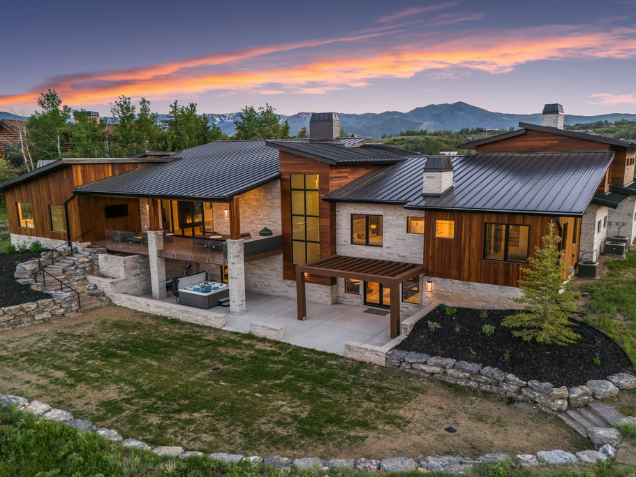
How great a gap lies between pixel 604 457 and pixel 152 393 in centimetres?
1110

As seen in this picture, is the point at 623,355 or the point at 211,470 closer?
the point at 211,470

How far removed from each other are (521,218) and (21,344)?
18.2m

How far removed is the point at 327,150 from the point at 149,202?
8.66m

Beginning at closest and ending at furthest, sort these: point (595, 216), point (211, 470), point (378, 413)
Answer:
1. point (211, 470)
2. point (378, 413)
3. point (595, 216)

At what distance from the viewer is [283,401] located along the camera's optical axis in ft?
39.9

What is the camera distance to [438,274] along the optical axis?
54.7 feet

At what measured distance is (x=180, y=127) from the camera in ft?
182

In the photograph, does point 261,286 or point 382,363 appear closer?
point 382,363

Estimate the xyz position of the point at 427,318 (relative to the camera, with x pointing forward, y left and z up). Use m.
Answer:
(15.54, -3.80, -2.78)

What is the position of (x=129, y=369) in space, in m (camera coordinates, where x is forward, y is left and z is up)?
(14.49, 6.01, -4.17)

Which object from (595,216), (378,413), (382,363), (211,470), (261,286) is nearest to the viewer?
(211,470)

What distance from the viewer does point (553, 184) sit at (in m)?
16.0

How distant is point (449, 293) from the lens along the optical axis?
54.1 feet

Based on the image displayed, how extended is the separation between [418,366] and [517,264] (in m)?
4.93

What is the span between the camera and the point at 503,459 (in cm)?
894

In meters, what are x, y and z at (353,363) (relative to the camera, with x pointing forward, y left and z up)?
(14.36, -1.14, -3.99)

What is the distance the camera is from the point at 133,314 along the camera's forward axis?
791 inches

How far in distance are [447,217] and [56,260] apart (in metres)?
19.1

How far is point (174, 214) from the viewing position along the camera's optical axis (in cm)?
2382

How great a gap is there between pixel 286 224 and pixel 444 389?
10.7 metres

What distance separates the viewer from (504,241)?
15.1 m
